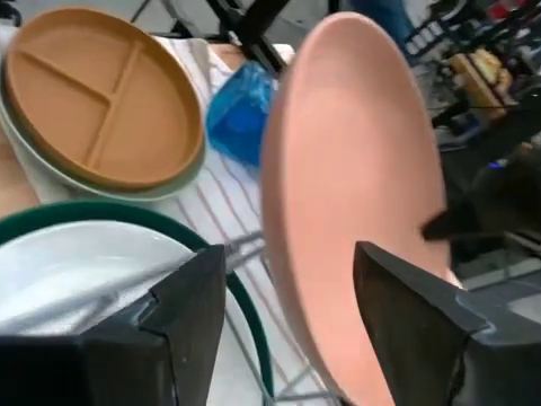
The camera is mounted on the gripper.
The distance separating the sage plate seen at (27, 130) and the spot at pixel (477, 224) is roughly 341 mm.
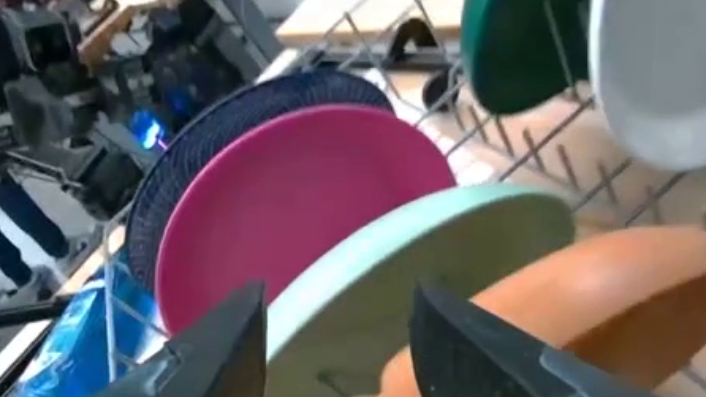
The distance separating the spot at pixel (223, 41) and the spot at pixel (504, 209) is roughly 2682 mm.
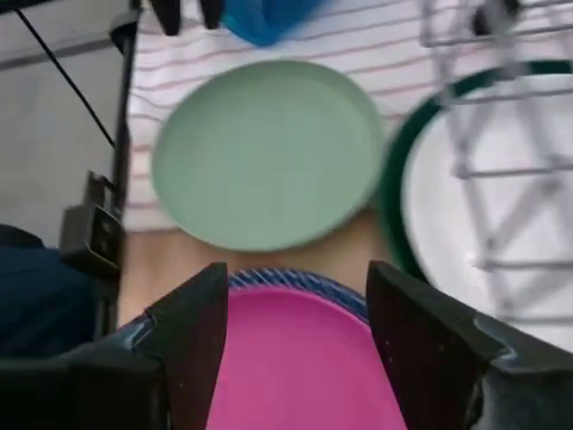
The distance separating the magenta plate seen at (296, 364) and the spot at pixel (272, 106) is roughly 230 mm.
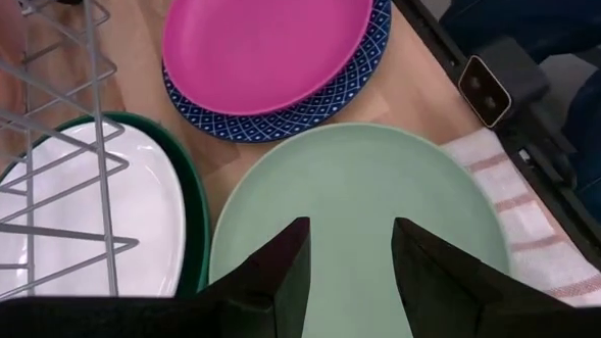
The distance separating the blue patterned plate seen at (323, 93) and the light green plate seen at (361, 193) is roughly 91 mm.
